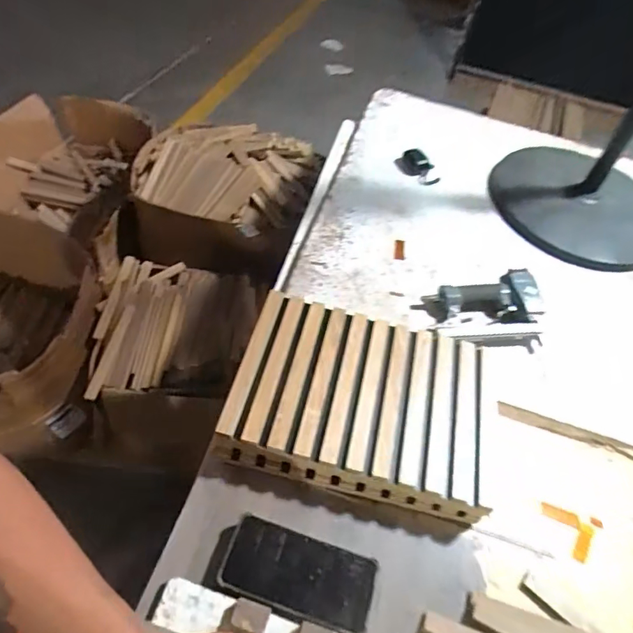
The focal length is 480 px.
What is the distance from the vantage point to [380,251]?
0.867 meters

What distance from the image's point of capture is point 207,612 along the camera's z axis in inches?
19.84

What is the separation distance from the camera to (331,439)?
58.6 cm

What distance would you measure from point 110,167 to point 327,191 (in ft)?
3.197

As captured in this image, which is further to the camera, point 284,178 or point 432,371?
point 284,178

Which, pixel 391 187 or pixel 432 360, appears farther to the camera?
pixel 391 187

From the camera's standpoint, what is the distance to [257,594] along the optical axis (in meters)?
0.508

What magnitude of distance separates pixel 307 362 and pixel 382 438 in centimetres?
14.0

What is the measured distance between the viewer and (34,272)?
1.315 m

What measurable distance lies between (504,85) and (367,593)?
2.510 metres

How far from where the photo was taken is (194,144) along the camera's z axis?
50.55 inches

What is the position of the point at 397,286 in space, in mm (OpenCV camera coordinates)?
(139, -52, 835)

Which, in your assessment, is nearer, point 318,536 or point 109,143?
point 318,536

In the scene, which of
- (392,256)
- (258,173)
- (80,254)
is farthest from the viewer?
(258,173)

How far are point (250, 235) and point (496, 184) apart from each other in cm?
58.6

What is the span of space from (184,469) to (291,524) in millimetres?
627

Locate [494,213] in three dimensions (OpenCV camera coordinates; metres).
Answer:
(0.352, -0.204, 0.959)

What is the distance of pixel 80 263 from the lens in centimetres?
114.6

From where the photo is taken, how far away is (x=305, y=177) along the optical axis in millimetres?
1320

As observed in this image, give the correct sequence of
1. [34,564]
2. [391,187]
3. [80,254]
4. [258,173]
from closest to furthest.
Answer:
[34,564] → [391,187] → [80,254] → [258,173]

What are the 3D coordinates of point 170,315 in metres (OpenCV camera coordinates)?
(-0.350, -0.002, 1.159)

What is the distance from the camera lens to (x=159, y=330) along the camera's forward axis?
1.151m

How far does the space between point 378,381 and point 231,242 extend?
72.0 cm
